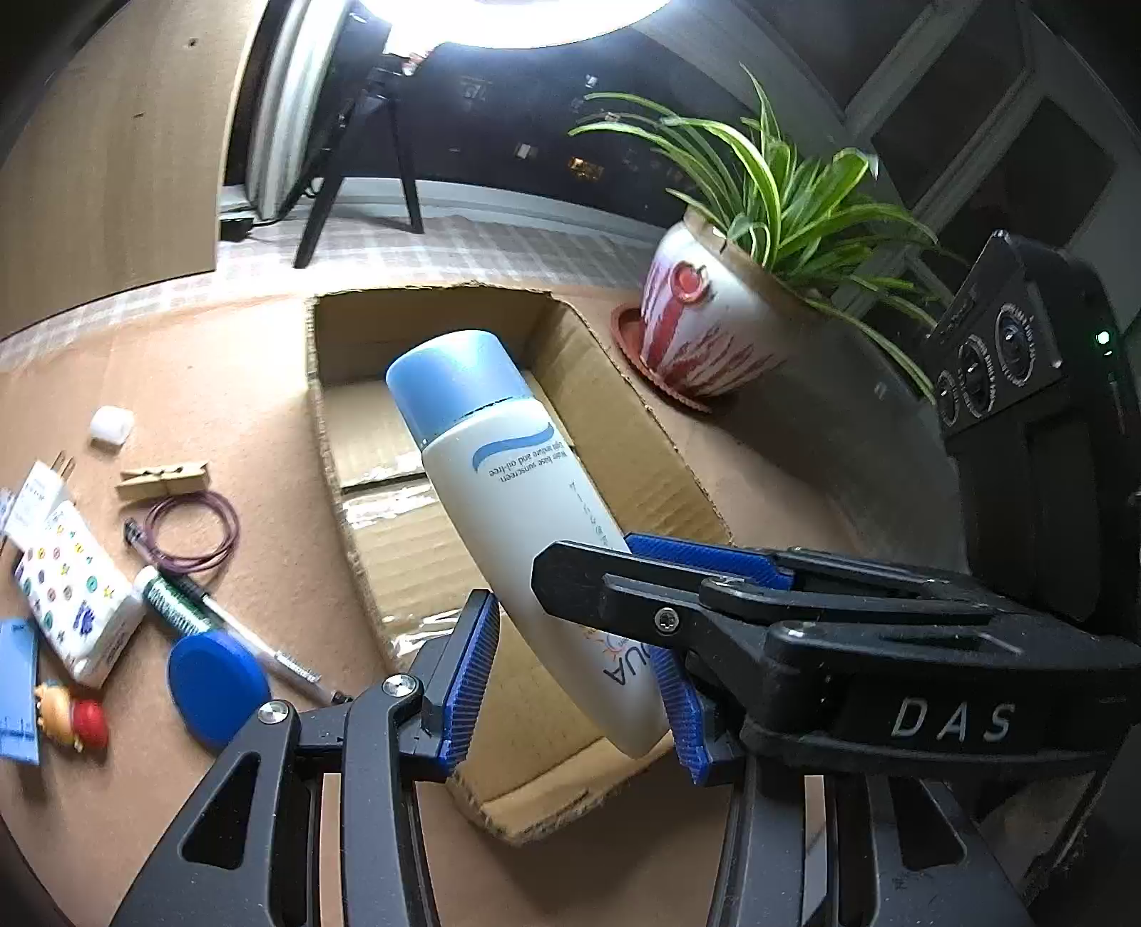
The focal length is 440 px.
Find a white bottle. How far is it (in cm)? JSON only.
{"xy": [508, 480], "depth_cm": 12.0}
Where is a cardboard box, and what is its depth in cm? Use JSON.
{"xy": [667, 471], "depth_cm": 24.2}
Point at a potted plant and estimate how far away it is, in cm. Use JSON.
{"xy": [774, 229], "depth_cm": 24.8}
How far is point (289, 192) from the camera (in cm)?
29.6
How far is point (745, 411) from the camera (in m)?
0.439
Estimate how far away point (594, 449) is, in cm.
27.8
